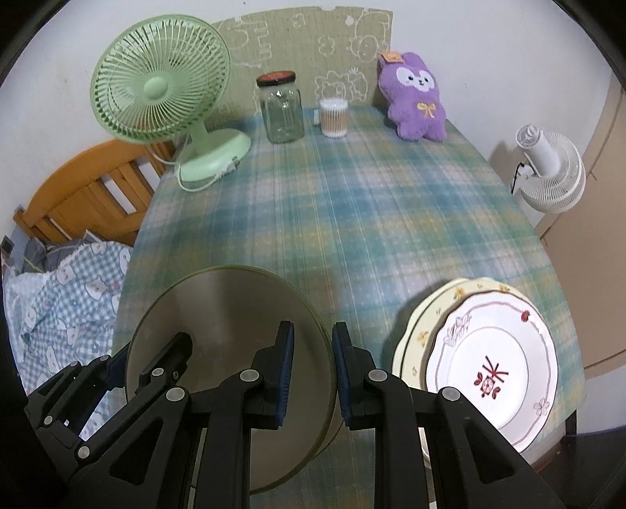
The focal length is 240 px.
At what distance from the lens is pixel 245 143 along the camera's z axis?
16.68 inches

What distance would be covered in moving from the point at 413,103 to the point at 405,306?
39.2 cm

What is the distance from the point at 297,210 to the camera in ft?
1.088

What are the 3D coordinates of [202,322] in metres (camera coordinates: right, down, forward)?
(-0.070, 0.034, 0.142)

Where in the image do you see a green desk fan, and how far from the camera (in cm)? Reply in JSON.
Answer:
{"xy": [164, 90], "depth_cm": 20.6}

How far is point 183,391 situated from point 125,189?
75.8 cm

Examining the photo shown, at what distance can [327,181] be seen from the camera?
14.15 inches

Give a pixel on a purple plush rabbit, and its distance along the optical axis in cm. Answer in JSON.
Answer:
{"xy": [415, 98], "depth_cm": 35.4}

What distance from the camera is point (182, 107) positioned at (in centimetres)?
24.5

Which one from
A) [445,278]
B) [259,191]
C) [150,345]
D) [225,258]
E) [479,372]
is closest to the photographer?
[150,345]

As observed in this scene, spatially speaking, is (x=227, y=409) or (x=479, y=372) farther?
(x=479, y=372)

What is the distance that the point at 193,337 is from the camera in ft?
0.464

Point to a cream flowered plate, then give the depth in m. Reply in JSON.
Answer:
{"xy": [430, 309], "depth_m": 0.207}

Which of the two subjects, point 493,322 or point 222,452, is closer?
point 222,452

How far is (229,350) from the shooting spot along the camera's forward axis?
15.1 cm

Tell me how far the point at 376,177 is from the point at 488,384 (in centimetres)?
32.9

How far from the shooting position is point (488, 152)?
0.582 metres

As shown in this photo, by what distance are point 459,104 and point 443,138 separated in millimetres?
214

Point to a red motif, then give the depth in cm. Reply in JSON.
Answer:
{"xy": [493, 372], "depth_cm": 17.7}

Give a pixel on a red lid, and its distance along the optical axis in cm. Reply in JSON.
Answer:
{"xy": [276, 78], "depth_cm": 31.4}

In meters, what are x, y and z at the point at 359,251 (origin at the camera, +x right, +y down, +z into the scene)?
(0.059, -0.020, 0.291)

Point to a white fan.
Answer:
(548,168)

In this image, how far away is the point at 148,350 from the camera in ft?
0.388
